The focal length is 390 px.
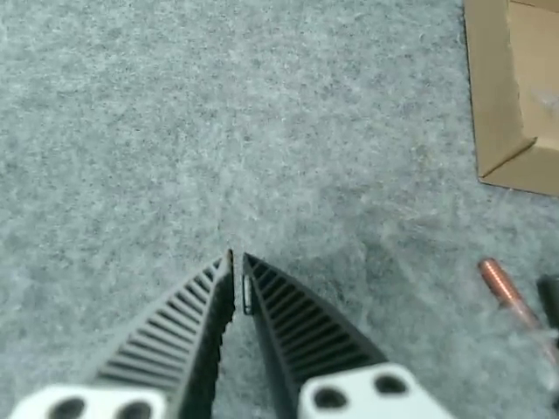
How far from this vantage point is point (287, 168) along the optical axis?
7.41 inches

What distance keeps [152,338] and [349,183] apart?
12.4cm

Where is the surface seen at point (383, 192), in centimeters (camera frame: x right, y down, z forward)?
(5.0, -0.9, 18.8)

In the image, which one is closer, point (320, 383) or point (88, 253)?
point (320, 383)

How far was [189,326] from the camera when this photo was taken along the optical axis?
0.309 feet

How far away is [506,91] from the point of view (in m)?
0.191

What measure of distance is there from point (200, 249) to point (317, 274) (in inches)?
2.03

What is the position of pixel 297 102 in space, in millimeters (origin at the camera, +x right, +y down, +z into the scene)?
(10, -56, 202)

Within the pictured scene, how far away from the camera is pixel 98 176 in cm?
17.8

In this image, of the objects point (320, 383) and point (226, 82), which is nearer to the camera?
point (320, 383)

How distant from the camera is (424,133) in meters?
0.204

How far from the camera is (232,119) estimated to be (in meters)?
0.195

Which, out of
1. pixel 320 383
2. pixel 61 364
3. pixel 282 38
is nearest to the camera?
pixel 320 383

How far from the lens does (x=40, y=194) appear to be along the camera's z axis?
17.3 centimetres

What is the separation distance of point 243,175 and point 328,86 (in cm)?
6.9

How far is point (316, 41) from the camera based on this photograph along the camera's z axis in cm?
21.7

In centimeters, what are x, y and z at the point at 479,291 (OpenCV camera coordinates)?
(8.8, 3.5, 17.4)

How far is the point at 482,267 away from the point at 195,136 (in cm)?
14.6

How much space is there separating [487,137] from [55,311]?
21.0 cm

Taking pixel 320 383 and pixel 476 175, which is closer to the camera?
pixel 320 383

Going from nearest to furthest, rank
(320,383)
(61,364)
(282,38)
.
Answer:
(320,383)
(61,364)
(282,38)

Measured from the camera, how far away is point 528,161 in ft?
0.580

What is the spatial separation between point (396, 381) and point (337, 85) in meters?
0.165
